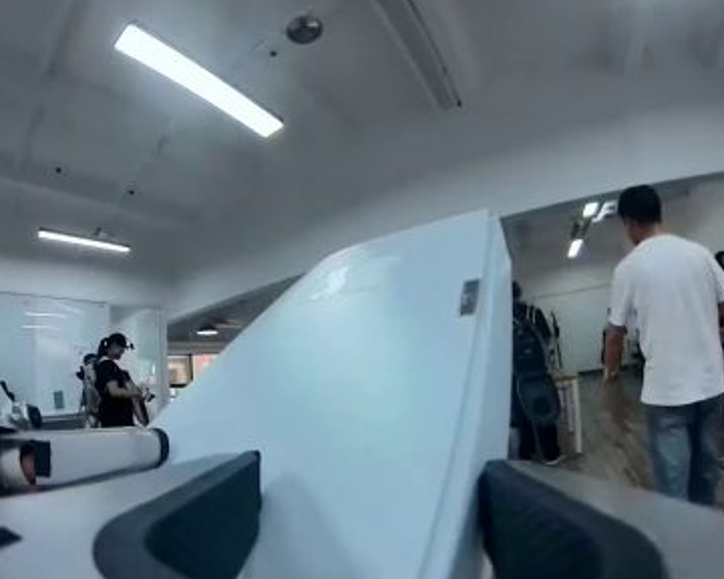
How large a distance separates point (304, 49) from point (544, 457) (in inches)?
163.50

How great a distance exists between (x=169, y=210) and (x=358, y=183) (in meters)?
3.276

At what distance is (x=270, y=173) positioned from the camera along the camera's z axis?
407.5 cm

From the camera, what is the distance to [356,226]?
3232 mm

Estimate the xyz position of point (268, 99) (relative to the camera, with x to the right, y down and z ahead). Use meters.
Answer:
(-0.941, -1.927, 2.751)

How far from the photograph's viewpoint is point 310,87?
267.5 centimetres

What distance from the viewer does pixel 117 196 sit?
3.628 metres

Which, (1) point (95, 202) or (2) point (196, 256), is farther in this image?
(2) point (196, 256)

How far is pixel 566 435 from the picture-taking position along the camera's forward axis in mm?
2828

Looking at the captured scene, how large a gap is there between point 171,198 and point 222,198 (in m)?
0.774

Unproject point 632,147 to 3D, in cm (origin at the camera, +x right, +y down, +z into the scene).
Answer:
(226.8, -123.8, 193.4)

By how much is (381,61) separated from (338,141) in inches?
47.48

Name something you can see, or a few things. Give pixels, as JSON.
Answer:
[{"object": "panel", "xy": [365, 437]}]

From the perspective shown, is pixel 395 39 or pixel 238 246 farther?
pixel 238 246

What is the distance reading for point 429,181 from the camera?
287.6cm

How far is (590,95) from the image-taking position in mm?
2147

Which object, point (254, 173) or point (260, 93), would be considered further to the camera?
point (254, 173)

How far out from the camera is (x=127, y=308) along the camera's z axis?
465.4 cm
